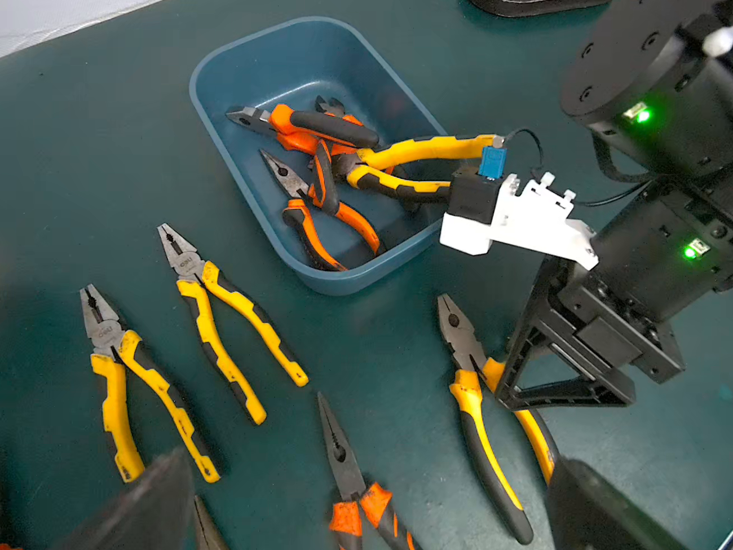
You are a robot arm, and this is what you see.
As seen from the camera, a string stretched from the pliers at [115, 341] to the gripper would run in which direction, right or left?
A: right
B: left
A

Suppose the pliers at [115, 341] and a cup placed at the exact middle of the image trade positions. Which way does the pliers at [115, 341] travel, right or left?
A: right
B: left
A

